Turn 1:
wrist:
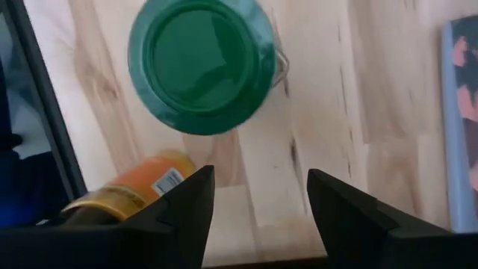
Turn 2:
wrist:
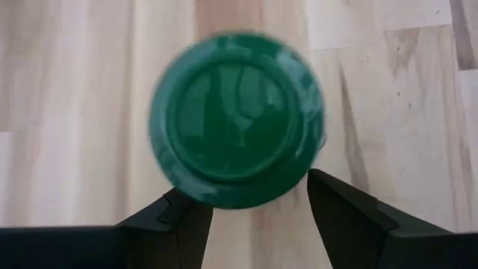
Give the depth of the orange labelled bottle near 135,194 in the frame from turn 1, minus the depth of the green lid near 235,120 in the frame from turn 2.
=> 0.068 m
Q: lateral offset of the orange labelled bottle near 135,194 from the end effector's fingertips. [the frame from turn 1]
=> Left 0.066 m
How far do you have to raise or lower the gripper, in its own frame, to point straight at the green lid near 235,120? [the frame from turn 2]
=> Up 0.038 m
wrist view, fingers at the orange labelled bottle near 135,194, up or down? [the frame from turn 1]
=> Down
